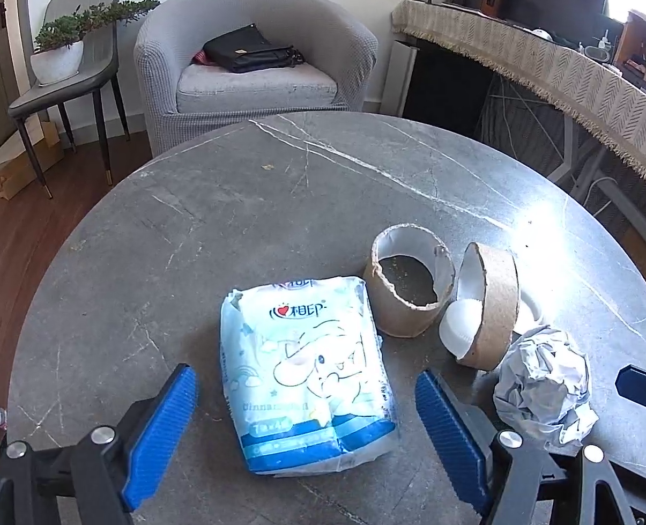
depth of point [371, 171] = 9 inches
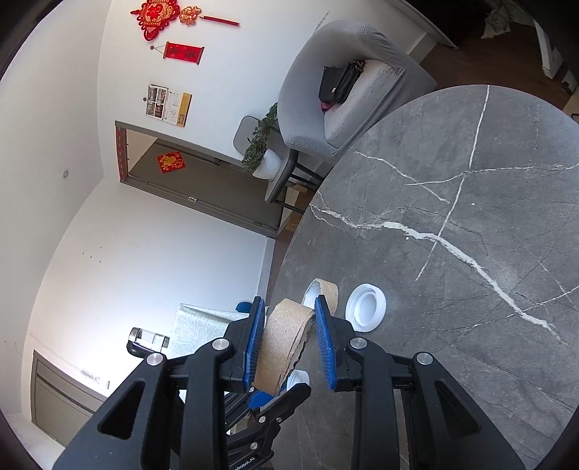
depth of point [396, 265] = 6 inches
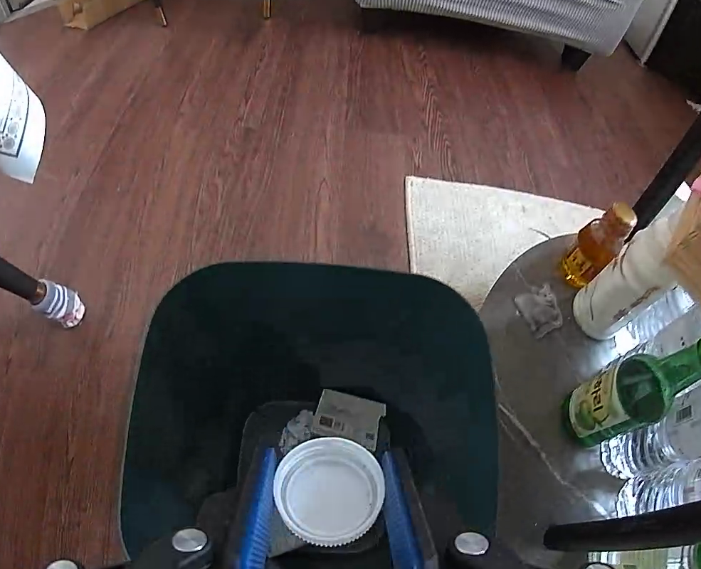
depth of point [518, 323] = 18 inches
